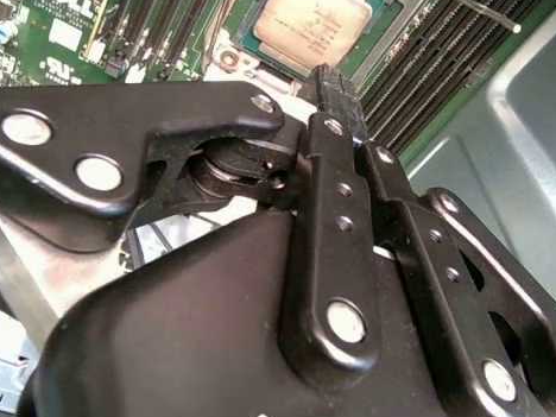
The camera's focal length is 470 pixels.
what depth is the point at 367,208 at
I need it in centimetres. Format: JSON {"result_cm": 9.6}
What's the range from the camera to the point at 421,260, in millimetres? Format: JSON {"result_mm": 91}
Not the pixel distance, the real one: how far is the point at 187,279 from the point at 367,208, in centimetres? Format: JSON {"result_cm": 4.2}
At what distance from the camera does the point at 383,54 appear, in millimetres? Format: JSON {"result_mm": 222}
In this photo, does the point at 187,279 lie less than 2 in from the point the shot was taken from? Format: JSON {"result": false}
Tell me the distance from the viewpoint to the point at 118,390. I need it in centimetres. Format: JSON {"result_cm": 5.4}
